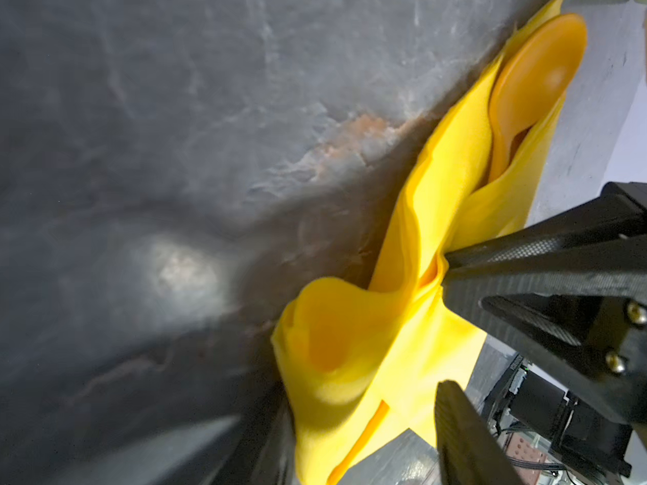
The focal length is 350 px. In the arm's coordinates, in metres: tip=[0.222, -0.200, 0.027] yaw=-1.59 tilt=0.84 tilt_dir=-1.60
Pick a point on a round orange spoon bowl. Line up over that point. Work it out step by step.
Round orange spoon bowl: pixel (536, 71)
Spot straight below the gripper: (354, 406)
Offset right in the picture ≈ 0.103 m
Offset up in the picture ≈ 0.072 m
Picture right, in the arm's axes = (cos(yaw), sin(yaw)) = (cos(-1.59), sin(-1.59)) = (-0.019, -1.000)
Picture up, in the arm's axes = (-sin(yaw), cos(yaw)) = (1.000, -0.019)
Move = offset right · picture right + offset up · picture up = 0.103 · (-0.019, -1.000) + 0.072 · (1.000, -0.019) = (0.070, -0.104) m
Target = tip + move = (0.222, -0.200) + (0.070, -0.104) = (0.292, -0.304) m
Length of the move = √(0.070² + (-0.104)²) = 0.125 m
Already lined up (within 0.02 m)? 0.125 ≥ 0.02, so no
